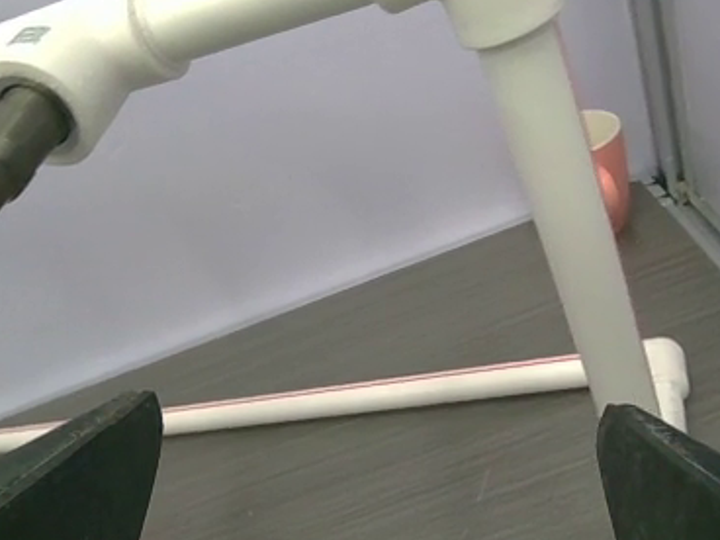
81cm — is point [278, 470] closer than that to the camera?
yes
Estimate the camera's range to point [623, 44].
74.2cm
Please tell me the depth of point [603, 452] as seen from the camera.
14.3cm
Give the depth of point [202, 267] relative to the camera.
83.2cm
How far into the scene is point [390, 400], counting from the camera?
62.5cm
